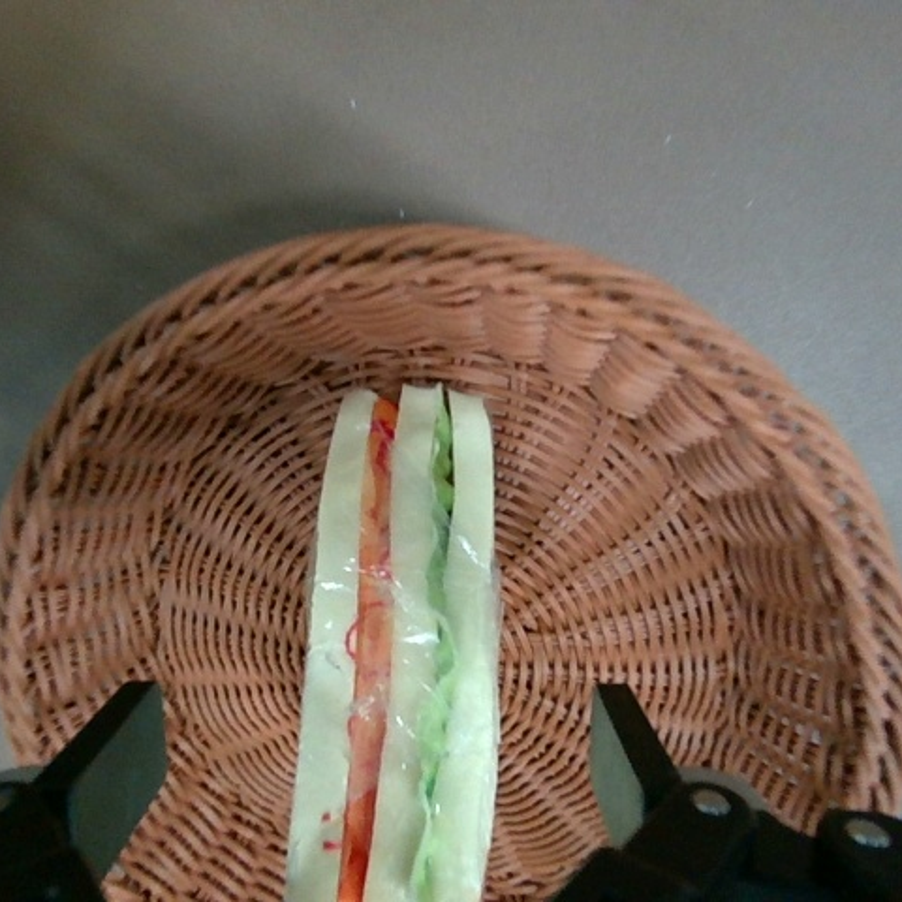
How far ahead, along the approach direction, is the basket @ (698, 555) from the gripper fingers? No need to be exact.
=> 0.09 meters
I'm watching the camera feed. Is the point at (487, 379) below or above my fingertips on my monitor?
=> above
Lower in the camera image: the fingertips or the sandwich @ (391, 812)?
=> the sandwich @ (391, 812)
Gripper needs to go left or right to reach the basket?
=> right
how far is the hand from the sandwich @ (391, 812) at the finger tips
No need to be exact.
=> 0.03 meters
